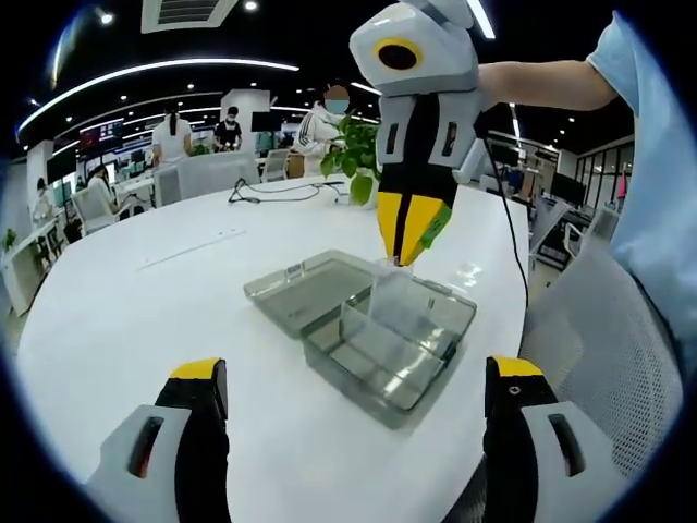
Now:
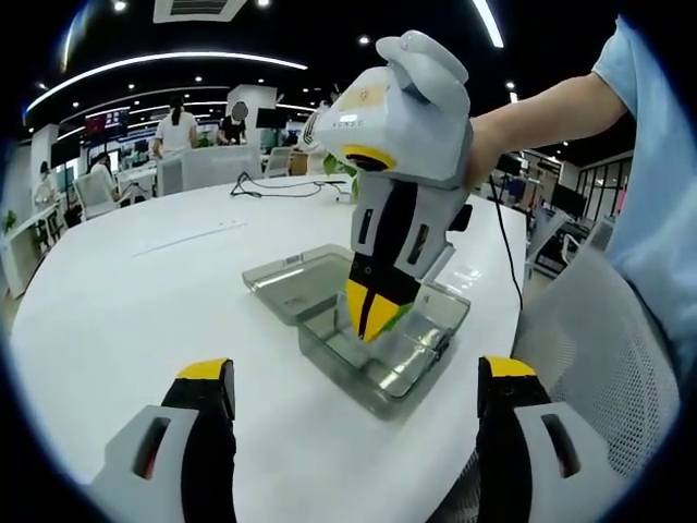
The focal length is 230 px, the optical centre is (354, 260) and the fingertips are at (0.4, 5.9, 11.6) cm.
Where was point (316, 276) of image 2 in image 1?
[318, 285]
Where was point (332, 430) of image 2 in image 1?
[341, 442]
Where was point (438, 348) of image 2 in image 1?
[445, 355]
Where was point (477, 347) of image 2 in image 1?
[484, 349]
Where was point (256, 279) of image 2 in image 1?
[258, 291]
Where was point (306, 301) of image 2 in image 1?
[310, 313]
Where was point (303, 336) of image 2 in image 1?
[308, 349]
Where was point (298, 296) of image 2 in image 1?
[302, 308]
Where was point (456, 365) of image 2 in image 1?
[464, 370]
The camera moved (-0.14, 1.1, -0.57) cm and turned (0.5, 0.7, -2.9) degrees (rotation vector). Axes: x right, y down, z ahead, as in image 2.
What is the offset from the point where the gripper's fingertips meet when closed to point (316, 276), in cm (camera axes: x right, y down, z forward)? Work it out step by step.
In image 1: (318, 285)
Lens distortion: small
With the camera's turn undone = (318, 285) rotated by (-0.5, -0.7, 2.9) degrees = (314, 285)
Disparity in y = 285 - 276 = 9 px, too small to triangulate
Estimated depth ~ 29.3 cm
Right of the camera = (x - centre x) * depth / focal length = (316 - 354) * 29.3 / 230 = -4.8 cm
Down from the camera = (y - centre y) * depth / focal length = (276 - 260) * 29.3 / 230 = 2.0 cm
From the fingertips = (right, down, depth) - fingertips = (-4.8, 2.0, 29.3) - (0.4, 5.9, 11.6) = (-5.2, -3.9, 17.7) cm
Is that point where the fingertips would close? no
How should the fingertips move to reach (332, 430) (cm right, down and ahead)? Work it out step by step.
In image 1: (341, 442)
Lens distortion: too large to triangulate
Estimated depth ~ 14.3 cm
Right of the camera ~ -1.7 cm
Down from the camera ~ 13.4 cm
From the fingertips = (right, down, depth) - fingertips = (-1.7, 13.4, 14.3) - (0.4, 5.9, 11.6) = (-2.1, 7.5, 2.7) cm
Is that point where the fingertips would close? no
